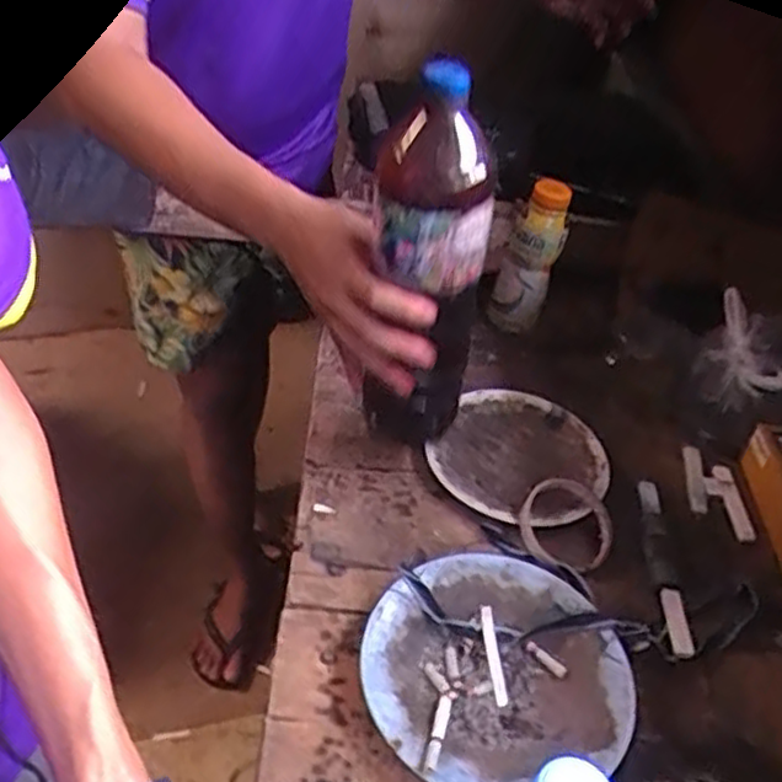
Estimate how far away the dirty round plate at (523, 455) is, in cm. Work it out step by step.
Edges: (425, 457), (608, 458)
True span ≈ 17.2 cm
Apparent span = √((608 - 425)² + (458 - 457)²) = 183 px
Focal length ≈ 830 px
Depth = focal length · true span / apparent span = 830 · 17.2 / 183 = 78.0 cm
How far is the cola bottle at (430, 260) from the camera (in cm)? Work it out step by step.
Edges: (450, 58), (406, 442)
True span ≈ 30.0 cm
Apparent span = √((450 - 406)² + (442 - 58)²) = 387 px
Depth = focal length · true span / apparent span = 830 · 30.0 / 387 = 64.3 cm
